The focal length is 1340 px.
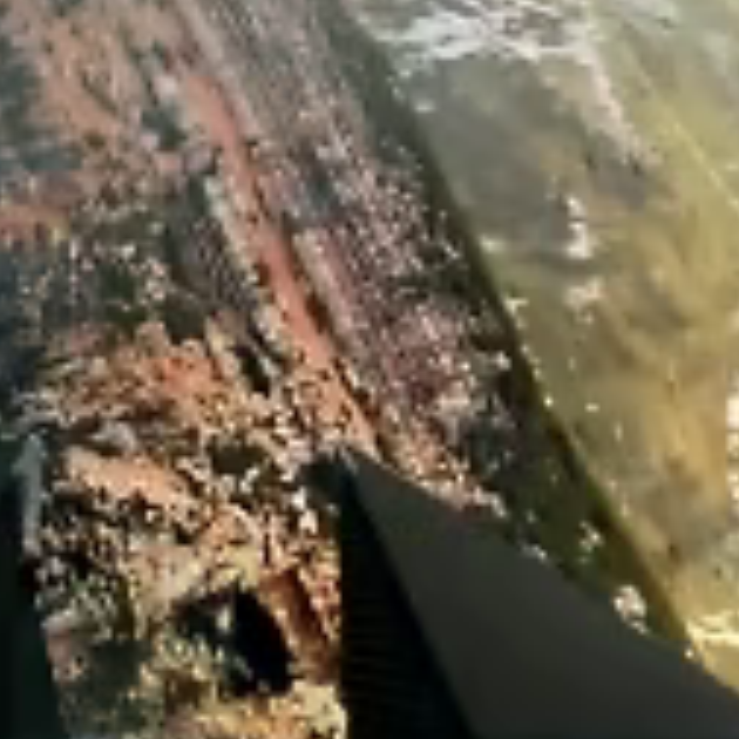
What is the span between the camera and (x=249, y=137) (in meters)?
0.538

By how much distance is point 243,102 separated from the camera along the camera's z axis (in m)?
0.545

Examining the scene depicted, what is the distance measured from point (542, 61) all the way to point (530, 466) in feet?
0.568

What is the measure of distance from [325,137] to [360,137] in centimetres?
1.4

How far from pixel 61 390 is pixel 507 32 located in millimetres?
233

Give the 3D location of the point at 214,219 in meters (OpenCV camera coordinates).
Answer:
(-0.060, -0.059, 0.523)

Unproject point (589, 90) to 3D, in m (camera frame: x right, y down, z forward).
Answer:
(0.086, -0.110, 0.547)

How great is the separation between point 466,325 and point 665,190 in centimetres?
9.5

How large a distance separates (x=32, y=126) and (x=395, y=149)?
0.494 feet

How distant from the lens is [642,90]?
547 mm

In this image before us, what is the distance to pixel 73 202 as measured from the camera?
0.528 m

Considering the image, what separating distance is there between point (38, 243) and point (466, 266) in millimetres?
167

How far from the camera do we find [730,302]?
1.682 feet

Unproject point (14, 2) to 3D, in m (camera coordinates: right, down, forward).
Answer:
(-0.154, -0.161, 0.571)

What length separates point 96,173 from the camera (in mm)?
534

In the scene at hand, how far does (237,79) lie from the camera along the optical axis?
55.0 centimetres

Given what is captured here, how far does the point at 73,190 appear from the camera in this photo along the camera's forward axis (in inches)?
20.88

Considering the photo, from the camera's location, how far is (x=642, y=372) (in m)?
0.499
